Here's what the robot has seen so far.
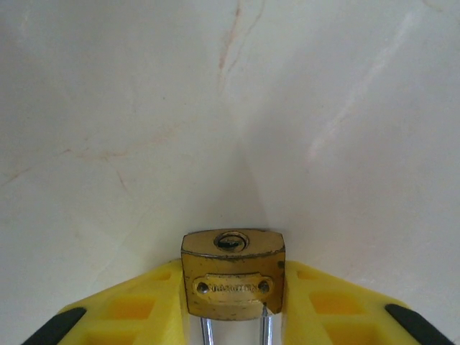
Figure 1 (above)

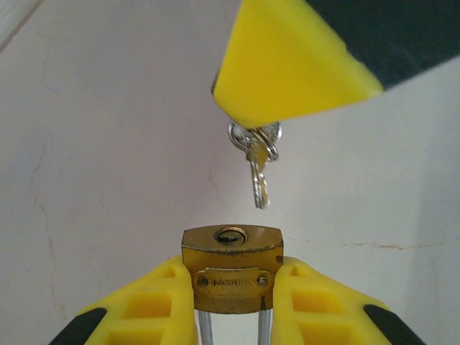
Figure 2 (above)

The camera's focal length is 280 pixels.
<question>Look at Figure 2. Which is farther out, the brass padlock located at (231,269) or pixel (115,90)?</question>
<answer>pixel (115,90)</answer>
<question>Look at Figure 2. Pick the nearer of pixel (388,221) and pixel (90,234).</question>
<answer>pixel (388,221)</answer>
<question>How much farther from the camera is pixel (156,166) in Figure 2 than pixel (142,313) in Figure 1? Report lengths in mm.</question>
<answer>200</answer>
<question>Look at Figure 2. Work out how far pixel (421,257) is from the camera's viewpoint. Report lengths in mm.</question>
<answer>182</answer>
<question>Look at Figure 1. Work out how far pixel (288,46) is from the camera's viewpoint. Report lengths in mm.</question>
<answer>66</answer>
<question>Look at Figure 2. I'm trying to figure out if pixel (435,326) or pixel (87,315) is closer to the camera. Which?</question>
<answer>pixel (87,315)</answer>
